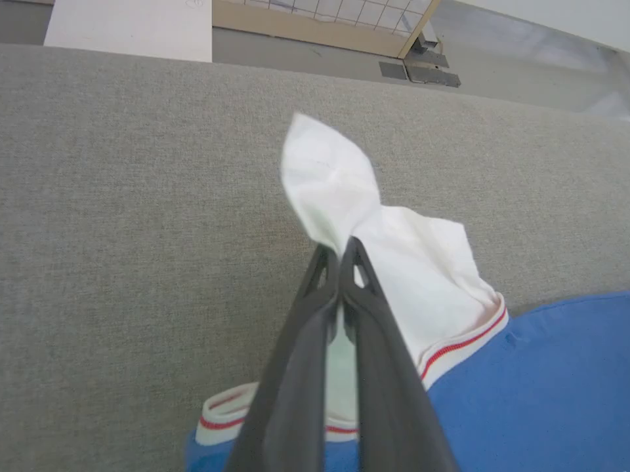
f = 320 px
<question>Which has the larger depth value, the white board at x=132, y=27 or the surface at x=100, y=96?</question>
<answer>The white board at x=132, y=27</answer>
<question>So how far away from us is the surface at x=610, y=276 in this picture? Use mm. Roughly is fine. Spell it out.</question>
<answer>Two hundred forty millimetres</answer>
<question>Going by depth from the camera, is the surface at x=478, y=137 the nearer one relative to the surface at x=230, y=90? Return a boolean.</question>
<answer>False</answer>
<question>For this image, determine the depth of the surface at x=180, y=71. Use mm. Roughly is fine. Spell it out.</question>
<answer>Two hundred one millimetres</answer>
<question>I'd like the distance from the camera to the surface at x=151, y=229. Use mm. Roughly is fine. Spell it out.</question>
<answer>One hundred sixty-two millimetres</answer>
<question>Tell me how far into the scene the surface at x=588, y=160 sits, measured from the camera. Use mm. Roughly is fine. Spell it out.</question>
<answer>Two hundred eighty-eight millimetres</answer>
<question>Distance from the surface at x=151, y=229 to the white board at x=132, y=27? Use mm. Roughly is fine. Spell it out.</question>
<answer>Four hundred forty-eight millimetres</answer>
<question>Quick check: how far is the surface at x=478, y=137 from the surface at x=180, y=71? Use mm. Roughly is fine. Spell it out.</question>
<answer>Two hundred twenty-five millimetres</answer>
